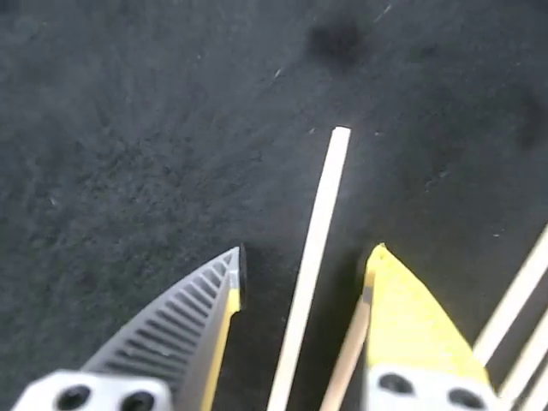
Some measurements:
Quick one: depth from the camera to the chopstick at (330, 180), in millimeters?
Roughly 119mm from the viewpoint.

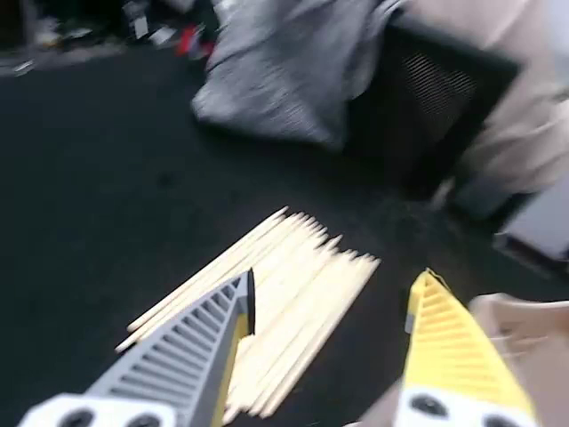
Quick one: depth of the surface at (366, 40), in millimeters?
Roughly 479mm from the viewpoint.

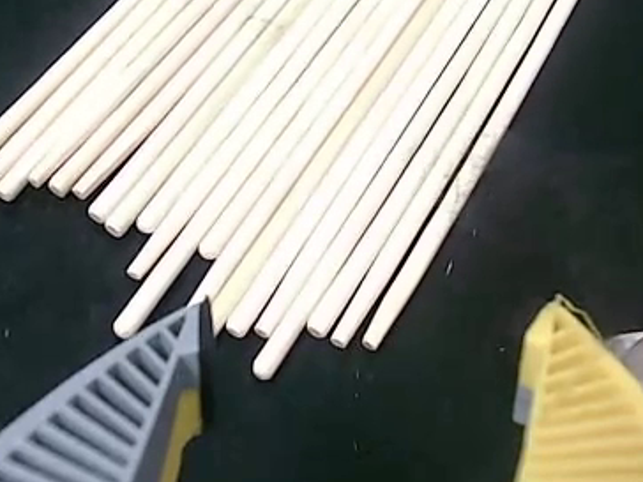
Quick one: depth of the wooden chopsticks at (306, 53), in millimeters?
Roughly 230mm from the viewpoint.

